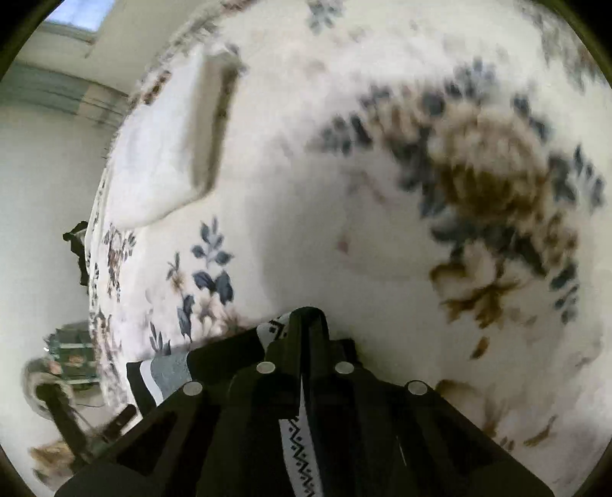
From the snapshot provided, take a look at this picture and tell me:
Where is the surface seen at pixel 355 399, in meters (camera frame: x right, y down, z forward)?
(0.016, 0.043, 0.061)

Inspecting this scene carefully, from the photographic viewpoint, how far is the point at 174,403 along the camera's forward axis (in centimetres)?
5.6

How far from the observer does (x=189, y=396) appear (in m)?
0.06

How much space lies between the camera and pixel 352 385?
0.218ft

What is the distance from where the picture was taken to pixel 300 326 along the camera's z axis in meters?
0.10

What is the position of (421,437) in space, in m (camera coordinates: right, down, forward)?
(0.032, 0.049, 0.043)

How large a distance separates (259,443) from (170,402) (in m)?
0.03

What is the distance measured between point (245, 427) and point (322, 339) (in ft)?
0.17

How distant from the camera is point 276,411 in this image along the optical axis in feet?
0.20

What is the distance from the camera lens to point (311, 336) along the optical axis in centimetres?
9.5

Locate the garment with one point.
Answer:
[294, 455]

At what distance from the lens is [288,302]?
12.8 centimetres

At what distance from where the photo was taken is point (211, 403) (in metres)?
0.06
